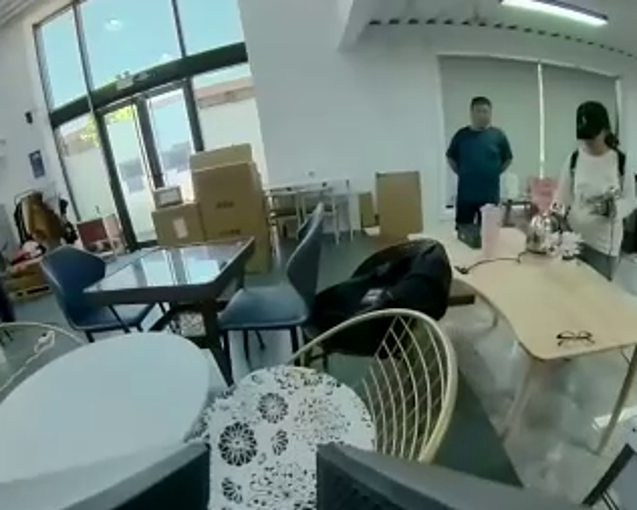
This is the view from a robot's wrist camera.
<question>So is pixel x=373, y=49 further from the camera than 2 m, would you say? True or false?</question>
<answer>true</answer>
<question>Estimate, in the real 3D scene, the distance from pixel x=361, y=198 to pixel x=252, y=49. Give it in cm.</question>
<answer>I get 234.7 cm.</answer>
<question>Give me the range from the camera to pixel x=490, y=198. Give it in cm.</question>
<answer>It's about 288.8 cm away.</answer>
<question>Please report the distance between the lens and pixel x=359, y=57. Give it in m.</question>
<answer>About 3.573 m.</answer>
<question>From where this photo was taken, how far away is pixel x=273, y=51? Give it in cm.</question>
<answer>353.5 cm.</answer>
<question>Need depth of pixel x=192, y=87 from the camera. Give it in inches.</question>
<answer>I'd estimate 150.6 in.</answer>
